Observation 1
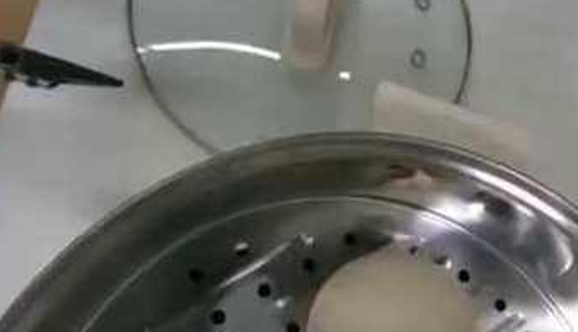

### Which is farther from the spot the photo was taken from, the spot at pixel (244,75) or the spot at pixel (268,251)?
the spot at pixel (244,75)

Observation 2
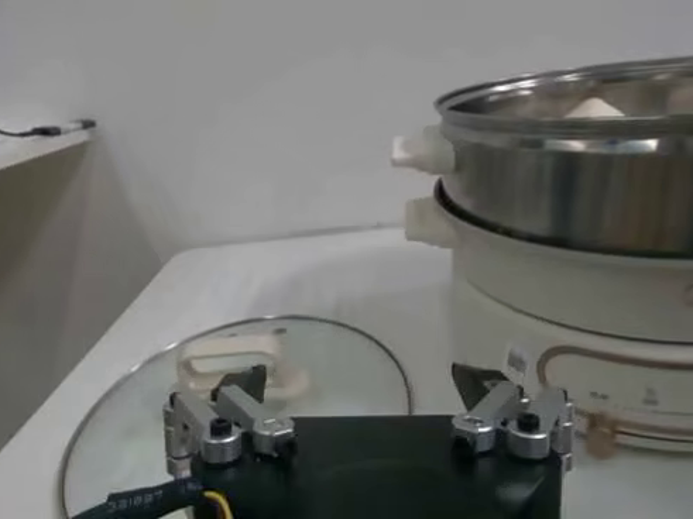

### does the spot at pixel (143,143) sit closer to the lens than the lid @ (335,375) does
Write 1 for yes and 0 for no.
0

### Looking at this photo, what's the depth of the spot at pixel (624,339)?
roughly 0.27 metres

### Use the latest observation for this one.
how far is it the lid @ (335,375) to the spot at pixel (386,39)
roughly 0.46 metres

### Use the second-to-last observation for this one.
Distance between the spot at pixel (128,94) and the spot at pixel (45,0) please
roughly 0.10 metres

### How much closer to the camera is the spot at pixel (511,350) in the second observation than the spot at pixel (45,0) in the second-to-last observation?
0.14 metres

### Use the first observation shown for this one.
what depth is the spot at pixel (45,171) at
roughly 0.43 metres

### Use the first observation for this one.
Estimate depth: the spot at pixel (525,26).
roughly 0.49 metres

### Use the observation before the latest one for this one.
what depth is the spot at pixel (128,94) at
roughly 0.45 metres

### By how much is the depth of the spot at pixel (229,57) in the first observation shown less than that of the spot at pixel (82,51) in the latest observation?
0.18 metres

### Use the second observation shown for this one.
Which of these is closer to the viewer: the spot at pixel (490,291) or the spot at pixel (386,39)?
the spot at pixel (490,291)

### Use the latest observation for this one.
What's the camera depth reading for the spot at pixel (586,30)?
roughly 0.61 metres

